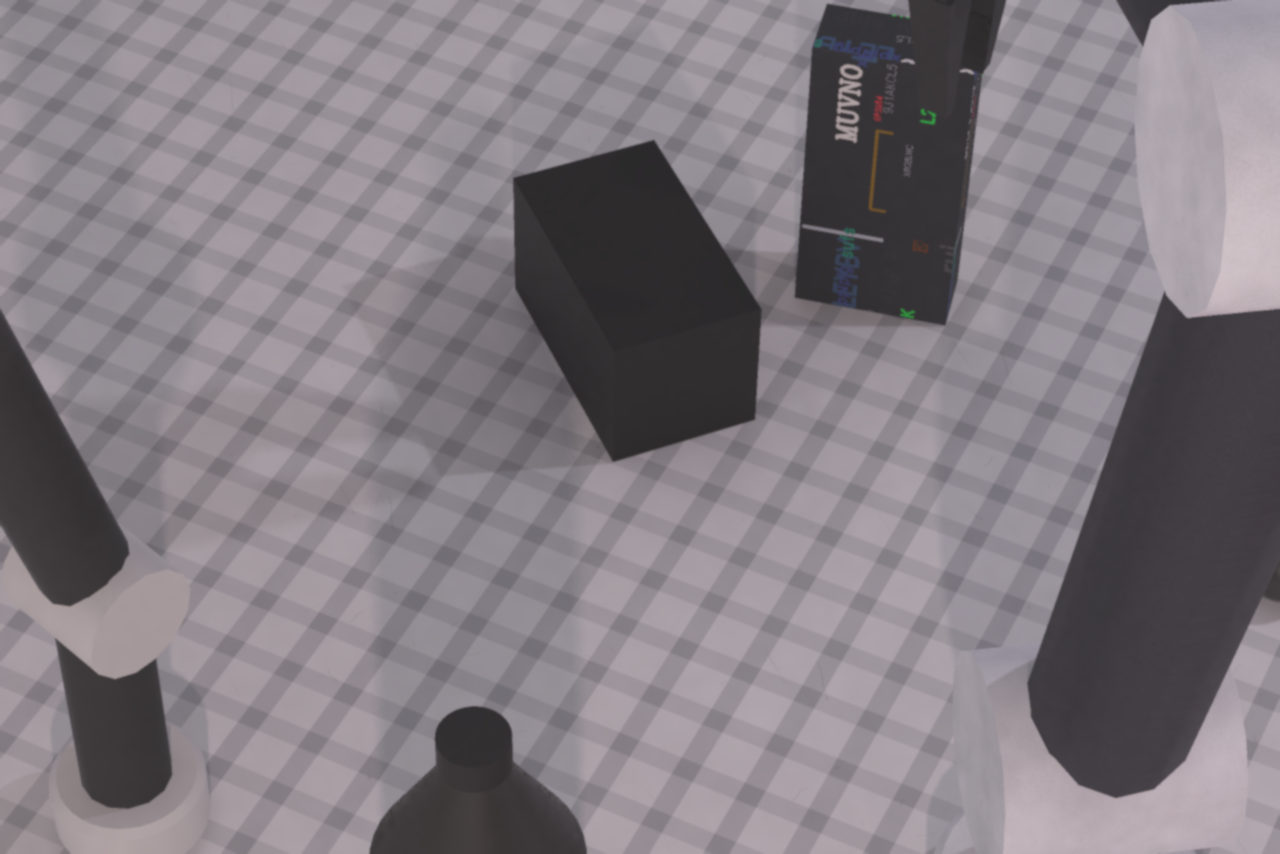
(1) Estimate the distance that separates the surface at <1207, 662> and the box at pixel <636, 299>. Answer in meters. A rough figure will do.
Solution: 0.5 m
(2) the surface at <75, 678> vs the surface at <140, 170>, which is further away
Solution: the surface at <140, 170>
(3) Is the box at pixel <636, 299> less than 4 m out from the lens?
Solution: yes
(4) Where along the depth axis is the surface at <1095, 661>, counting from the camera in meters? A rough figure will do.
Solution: 1.3 m
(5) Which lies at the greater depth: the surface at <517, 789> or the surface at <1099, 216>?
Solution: the surface at <1099, 216>
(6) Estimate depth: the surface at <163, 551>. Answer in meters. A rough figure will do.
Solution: 1.7 m
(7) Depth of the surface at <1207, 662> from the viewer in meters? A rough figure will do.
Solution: 1.3 m
